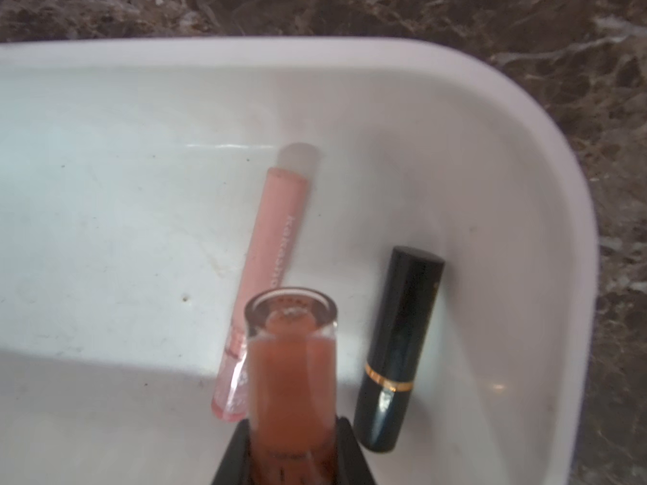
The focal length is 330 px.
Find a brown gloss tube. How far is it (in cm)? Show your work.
Pixel: (290, 316)
Edge pixels: (249, 399), (335, 399)
Size in the image = 335 − 249 = 86 px
Physical size ≈ 2.1 cm
Depth = focal length × physical size / size in the image = 330 × 2.1 / 86 = 8.1 cm
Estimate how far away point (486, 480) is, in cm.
10.0
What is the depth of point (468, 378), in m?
0.113
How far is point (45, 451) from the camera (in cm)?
15.4
